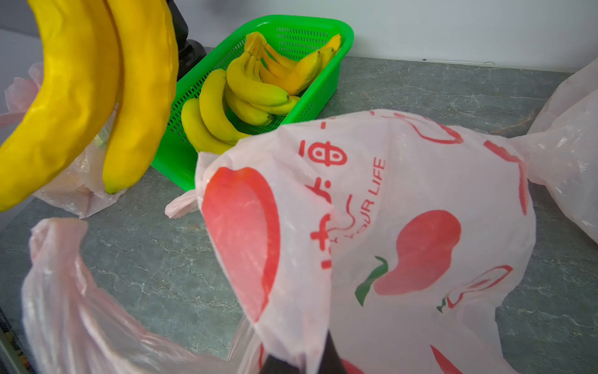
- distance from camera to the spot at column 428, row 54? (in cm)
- 42.5 cm
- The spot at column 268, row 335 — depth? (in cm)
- 6.7 cm
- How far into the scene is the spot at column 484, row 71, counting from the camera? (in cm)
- 37.6 cm
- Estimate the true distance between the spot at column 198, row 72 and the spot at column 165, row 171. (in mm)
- 202 mm
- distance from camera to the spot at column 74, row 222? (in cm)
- 8.6 cm
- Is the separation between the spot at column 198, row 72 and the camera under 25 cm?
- no
